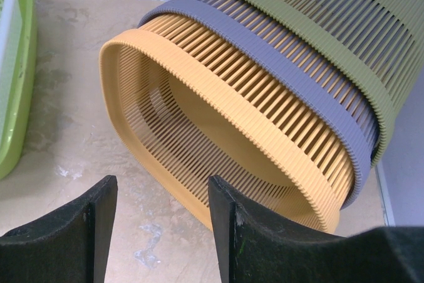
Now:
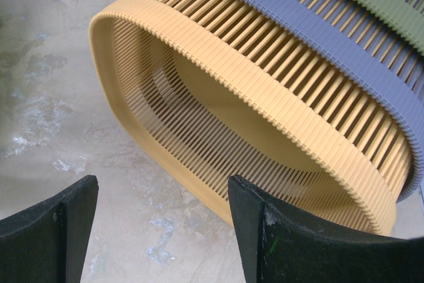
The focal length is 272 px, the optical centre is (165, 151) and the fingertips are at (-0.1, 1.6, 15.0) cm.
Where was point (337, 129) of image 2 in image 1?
[293, 141]
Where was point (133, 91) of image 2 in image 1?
[131, 107]
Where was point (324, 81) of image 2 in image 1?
[284, 104]
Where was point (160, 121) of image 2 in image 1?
[153, 135]
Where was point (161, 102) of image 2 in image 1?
[156, 118]
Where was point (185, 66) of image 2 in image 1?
[178, 87]
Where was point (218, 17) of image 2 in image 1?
[205, 50]
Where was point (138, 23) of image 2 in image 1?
[142, 51]
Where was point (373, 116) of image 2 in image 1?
[321, 132]
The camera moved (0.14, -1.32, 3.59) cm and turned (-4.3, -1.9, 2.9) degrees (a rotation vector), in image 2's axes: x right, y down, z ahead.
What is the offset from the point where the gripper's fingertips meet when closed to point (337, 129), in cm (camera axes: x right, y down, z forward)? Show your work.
Match in image 1: (293, 141)
Lens distortion: small
Without the rotation = (293, 141) rotated by (4.3, 1.9, -2.9) degrees = (304, 113)
Disparity in x = 304 - 337 = -33 px
Pixels from centre = 304 - 165 = 139 px
Depth = (focal length × move right - pixels from centre × move ahead) / disparity = (272 × 0.14 - 139 × 3.59) / (-33) = (38.08 - 499.01) / (-33) = -460.93 / (-33) = 14.0 cm
Right of the camera ≈ 9.0 cm
Down from the camera ≈ -1.2 cm
Offset = (right, down, depth) - fingertips = (9.0, -1.2, 14.0) - (-0.1, 1.6, 15.0) = (9.1, -2.8, -1.0) cm
Would the fingertips close on that exact spot? no
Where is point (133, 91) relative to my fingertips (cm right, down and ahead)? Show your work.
Match in image 1: (131, 107)
Lens distortion: small
Without the rotation = (131, 107) rotated by (4.3, 1.9, -2.9) degrees = (137, 88)
Disparity in x = 137 - 133 = 4 px, too small to triangulate
Estimated depth ≈ 32.9 cm
Right of the camera = (x - centre x) × depth / focal length = (133 - 165) × 32.9 / 272 = -3.9 cm
Down from the camera = (y - centre y) × depth / focal length = (91 - 151) × 32.9 / 272 = -7.3 cm
Offset = (right, down, depth) - fingertips = (-3.9, -7.3, 32.9) - (-0.1, 1.6, 15.0) = (-3.8, -8.9, 17.9) cm
Would the fingertips close on that exact spot? no
